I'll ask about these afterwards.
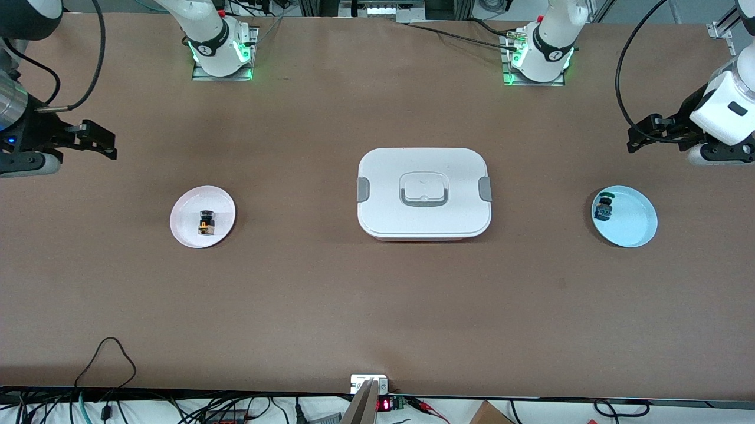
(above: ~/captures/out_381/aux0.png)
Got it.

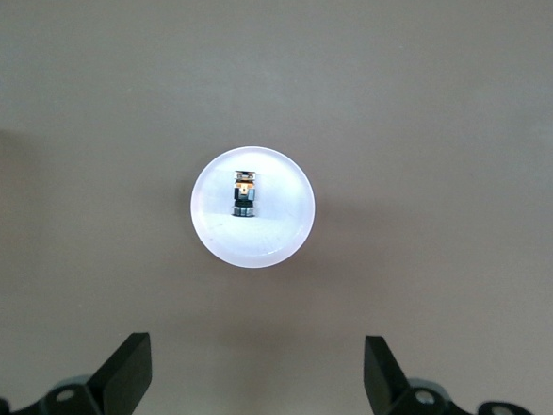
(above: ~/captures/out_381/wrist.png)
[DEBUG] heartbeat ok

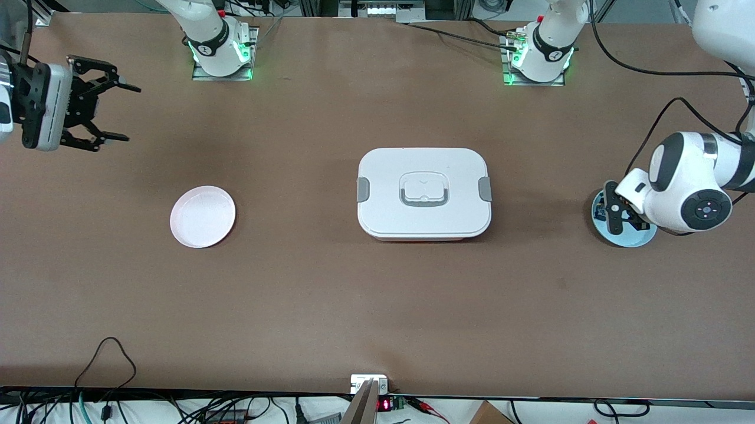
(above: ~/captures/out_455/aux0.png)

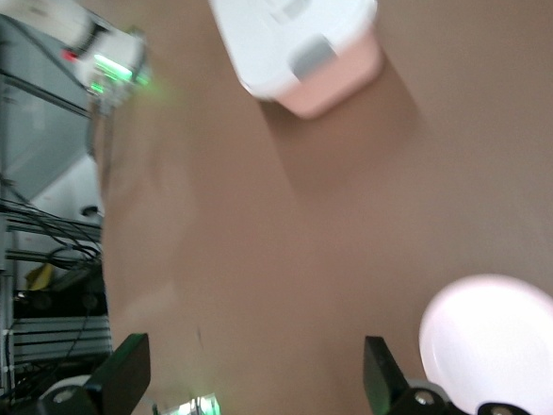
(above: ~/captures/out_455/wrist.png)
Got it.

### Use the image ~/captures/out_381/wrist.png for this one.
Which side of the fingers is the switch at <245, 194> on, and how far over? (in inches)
1.7 left

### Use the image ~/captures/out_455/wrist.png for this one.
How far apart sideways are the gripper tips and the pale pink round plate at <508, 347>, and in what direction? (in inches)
11.8 right

